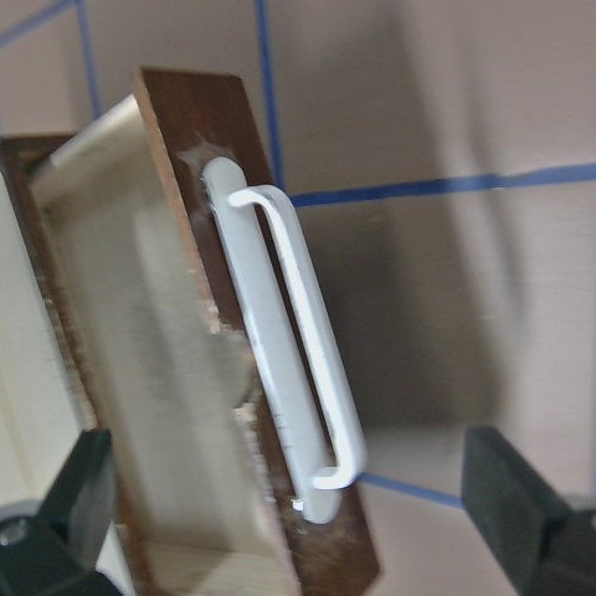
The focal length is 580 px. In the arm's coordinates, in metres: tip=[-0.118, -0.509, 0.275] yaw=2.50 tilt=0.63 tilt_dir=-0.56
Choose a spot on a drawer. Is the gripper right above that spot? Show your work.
Drawer: pixel (112, 204)
Going straight down, the gripper lands at: (520, 268)
Offset right in the picture ~ -0.221 m
Offset up in the picture ~ 0.041 m
Picture right, in the arm's axes = (cos(yaw), sin(yaw)) = (cos(2.50), sin(2.50)) = (-0.801, 0.598)
Picture up, in the arm's axes = (-sin(yaw), cos(yaw)) = (-0.598, -0.801)
Move = offset right * picture right + offset up * picture up = -0.221 * (-0.801, 0.598) + 0.041 * (-0.598, -0.801) = (0.153, -0.165) m
New position = tip + move = (-0.118, -0.509) + (0.153, -0.165) = (0.035, -0.674) m
Length of the move = sqrt(0.153**2 + (-0.165)**2) = 0.225 m
Lined up (within 0.02 m)? 0.225 >= 0.02, so no
